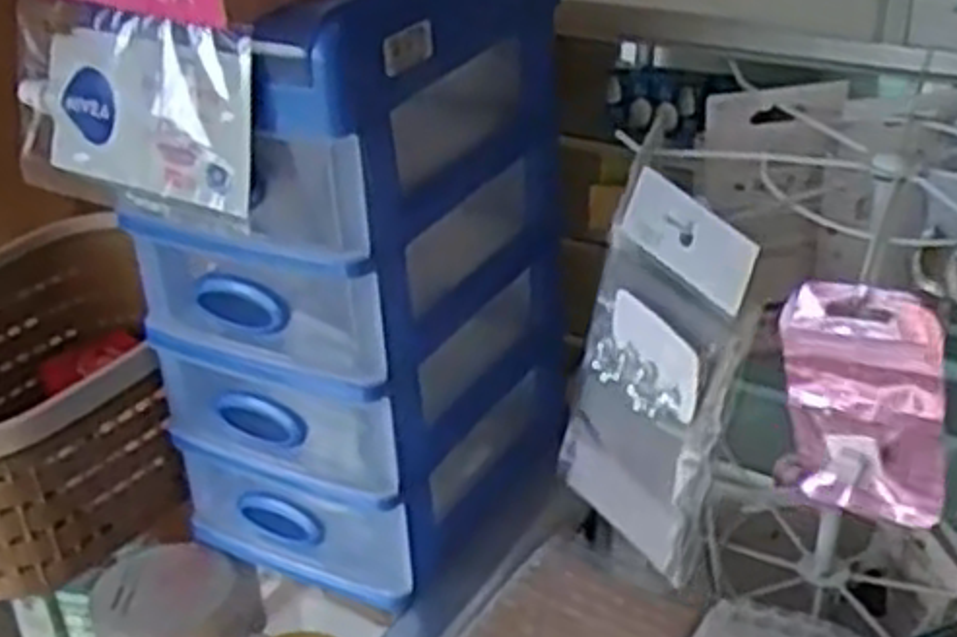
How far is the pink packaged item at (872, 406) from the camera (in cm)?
46.0
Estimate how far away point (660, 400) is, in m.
0.503
